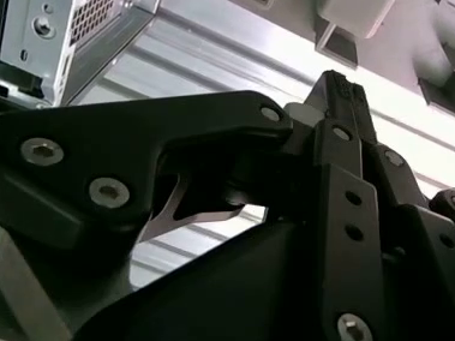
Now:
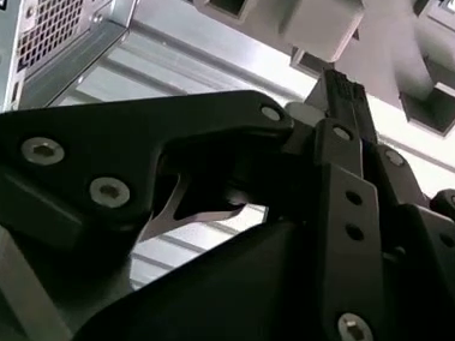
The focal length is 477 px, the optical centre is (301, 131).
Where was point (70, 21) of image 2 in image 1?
[105, 4]
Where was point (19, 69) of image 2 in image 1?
[71, 42]
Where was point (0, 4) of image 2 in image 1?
out of view
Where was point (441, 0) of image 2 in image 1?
out of view
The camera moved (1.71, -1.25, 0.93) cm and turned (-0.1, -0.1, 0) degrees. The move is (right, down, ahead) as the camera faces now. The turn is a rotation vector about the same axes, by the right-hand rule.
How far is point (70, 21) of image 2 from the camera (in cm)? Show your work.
Same point in image 1: (105, 4)
Lens distortion: small
Corrected for the turn = (105, 4) rotated by (0.1, 0.1, 0) degrees = (106, 3)
Parallax in x = 106 − 70 = 36 px
Pixels from centre = 106 − 301 = -195 px
Depth = (focal length × move right − pixels from centre × move ahead) / parallax = (477 × 1.71 − (-195) × 0.93) / 36 = (815.67 − (-181.35)) / 36 = 997.02 / 36 = 27.7 cm
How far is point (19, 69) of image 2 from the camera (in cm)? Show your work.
Same point in image 1: (71, 42)
Lens distortion: small
Corrected for the turn = (71, 42) rotated by (0.1, 0.1, 0) degrees = (72, 41)
Parallax in x = 72 − 19 = 53 px
Pixels from centre = 72 − 301 = -229 px
Depth = (focal length × move right − pixels from centre × move ahead) / parallax = (477 × 1.71 − (-229) × 0.93) / 53 = (815.67 − (-212.97)) / 53 = 1028.64 / 53 = 19.4 cm
